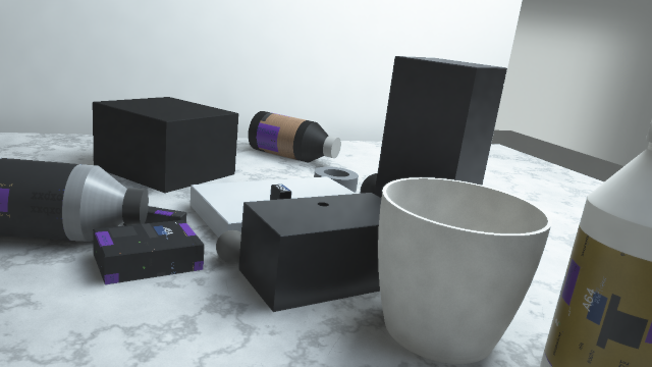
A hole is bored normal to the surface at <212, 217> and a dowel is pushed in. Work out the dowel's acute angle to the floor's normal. approximately 90 deg
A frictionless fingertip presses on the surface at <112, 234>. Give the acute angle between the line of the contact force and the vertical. approximately 0 deg
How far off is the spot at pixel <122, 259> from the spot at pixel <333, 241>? approximately 147 mm
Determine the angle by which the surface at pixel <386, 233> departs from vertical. approximately 4 deg
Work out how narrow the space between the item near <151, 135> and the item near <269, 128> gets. approximately 98 mm
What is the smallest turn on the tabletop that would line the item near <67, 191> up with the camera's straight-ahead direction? approximately 83 deg
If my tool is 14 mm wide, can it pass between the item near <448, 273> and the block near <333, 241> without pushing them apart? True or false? false
